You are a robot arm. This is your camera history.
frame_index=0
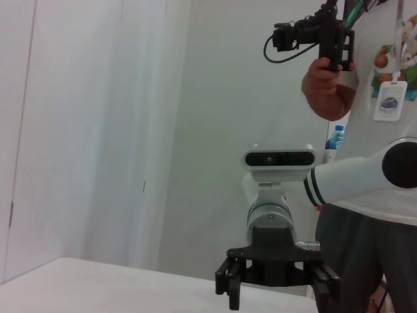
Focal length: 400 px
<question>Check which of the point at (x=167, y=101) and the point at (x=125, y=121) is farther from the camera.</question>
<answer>point at (x=167, y=101)</answer>
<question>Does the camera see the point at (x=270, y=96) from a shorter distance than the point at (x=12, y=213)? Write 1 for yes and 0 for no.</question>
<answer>0</answer>
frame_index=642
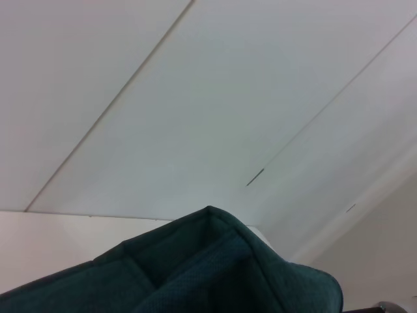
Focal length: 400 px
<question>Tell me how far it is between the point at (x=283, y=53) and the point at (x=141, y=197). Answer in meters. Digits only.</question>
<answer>0.265</answer>
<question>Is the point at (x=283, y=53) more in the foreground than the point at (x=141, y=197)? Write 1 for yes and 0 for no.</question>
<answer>1</answer>
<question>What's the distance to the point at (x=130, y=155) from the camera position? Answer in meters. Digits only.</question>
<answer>0.462</answer>
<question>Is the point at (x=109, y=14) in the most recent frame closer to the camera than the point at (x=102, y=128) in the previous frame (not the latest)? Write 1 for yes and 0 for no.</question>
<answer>1</answer>
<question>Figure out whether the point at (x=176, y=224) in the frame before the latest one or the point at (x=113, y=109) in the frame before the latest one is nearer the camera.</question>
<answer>point at (x=113, y=109) in the frame before the latest one</answer>
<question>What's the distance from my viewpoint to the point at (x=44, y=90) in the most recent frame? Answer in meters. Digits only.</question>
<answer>0.332</answer>
